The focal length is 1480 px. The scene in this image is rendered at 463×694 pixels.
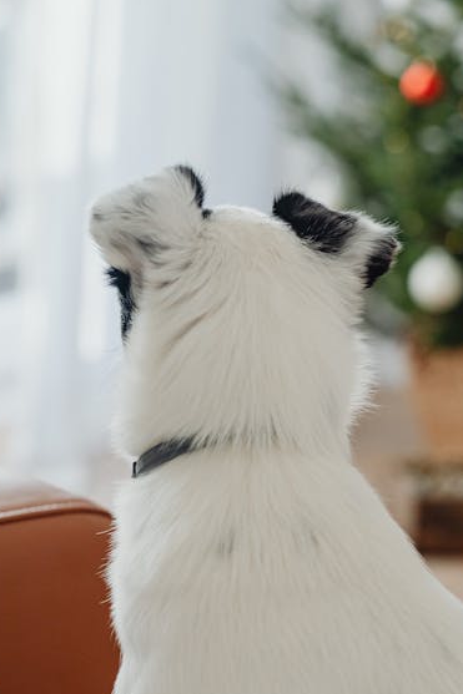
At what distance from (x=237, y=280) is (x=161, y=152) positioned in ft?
8.89

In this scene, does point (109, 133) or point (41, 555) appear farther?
point (109, 133)

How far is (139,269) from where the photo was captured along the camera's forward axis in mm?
1049

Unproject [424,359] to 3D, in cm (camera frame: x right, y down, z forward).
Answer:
(43, 3, 335)

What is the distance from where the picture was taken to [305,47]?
13.6ft

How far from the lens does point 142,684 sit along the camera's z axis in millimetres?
927

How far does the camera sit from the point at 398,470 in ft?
11.1

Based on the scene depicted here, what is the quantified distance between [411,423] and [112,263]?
3.12 meters

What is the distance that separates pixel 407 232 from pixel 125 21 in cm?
88

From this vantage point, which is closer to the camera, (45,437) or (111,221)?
(111,221)

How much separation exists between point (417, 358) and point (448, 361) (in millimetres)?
78

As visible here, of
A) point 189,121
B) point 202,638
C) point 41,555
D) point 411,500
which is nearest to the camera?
point 202,638

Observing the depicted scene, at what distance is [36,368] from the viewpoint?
343 centimetres

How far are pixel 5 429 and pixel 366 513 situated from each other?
286 centimetres

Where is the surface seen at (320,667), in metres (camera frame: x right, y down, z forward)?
(0.05, 0.19, 0.87)

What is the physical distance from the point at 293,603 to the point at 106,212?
1.01ft

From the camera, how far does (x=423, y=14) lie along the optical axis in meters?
3.63

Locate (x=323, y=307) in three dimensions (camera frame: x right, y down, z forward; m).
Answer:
(0.06, -0.03, 1.04)

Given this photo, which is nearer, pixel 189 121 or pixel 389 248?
pixel 389 248

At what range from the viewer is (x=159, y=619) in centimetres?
94

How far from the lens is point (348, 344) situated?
1.06 meters

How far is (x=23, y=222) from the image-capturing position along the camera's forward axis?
3463mm

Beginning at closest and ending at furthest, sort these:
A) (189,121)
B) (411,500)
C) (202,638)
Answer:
1. (202,638)
2. (411,500)
3. (189,121)
